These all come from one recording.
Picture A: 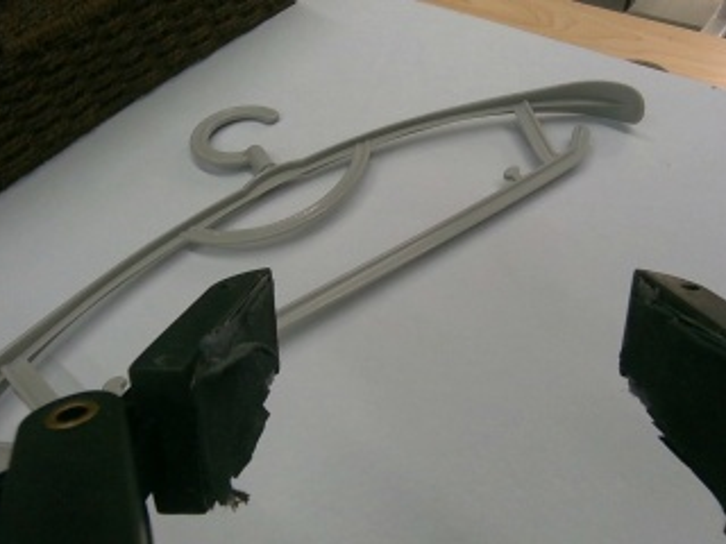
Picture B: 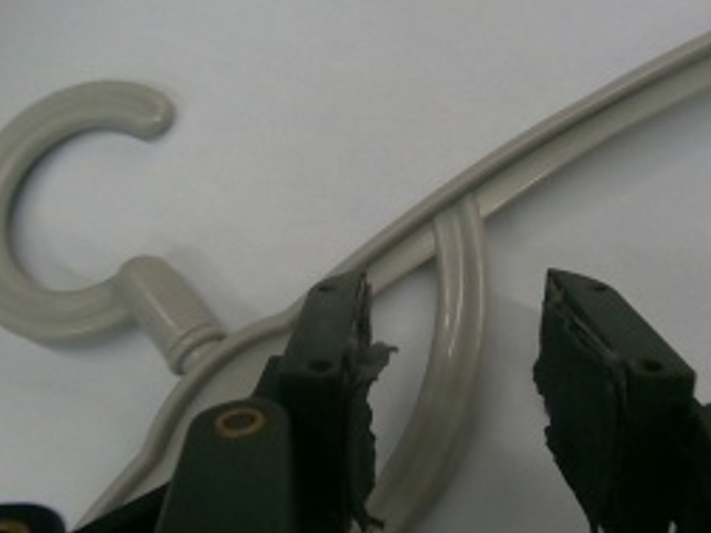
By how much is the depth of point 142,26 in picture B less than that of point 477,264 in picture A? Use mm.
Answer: 95 mm
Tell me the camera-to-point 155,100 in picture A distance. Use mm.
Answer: 377 mm
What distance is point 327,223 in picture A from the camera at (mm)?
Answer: 286 mm
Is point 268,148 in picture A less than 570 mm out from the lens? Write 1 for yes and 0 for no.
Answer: 1
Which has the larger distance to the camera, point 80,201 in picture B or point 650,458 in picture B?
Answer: Point 80,201 in picture B
